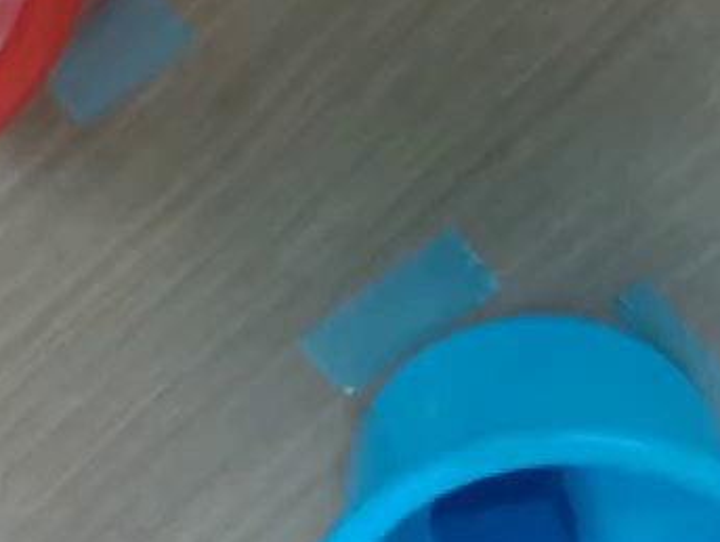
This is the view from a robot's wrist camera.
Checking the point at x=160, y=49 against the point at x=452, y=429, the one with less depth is the point at x=452, y=429.
